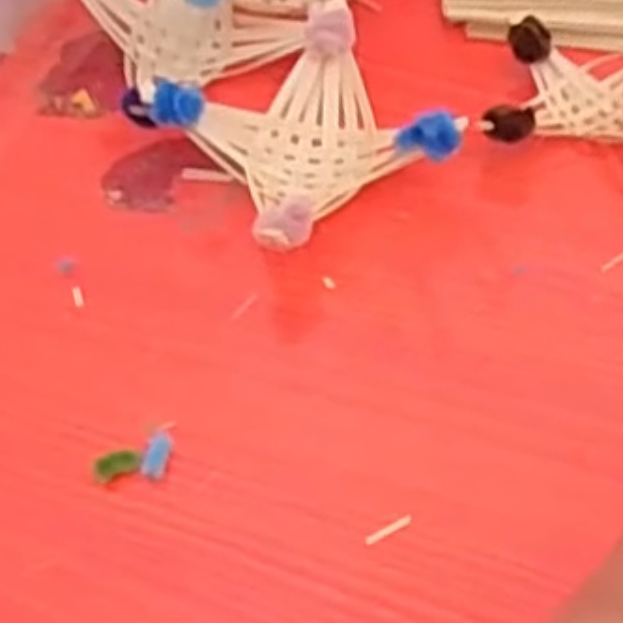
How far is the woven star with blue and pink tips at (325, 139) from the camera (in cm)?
39.7
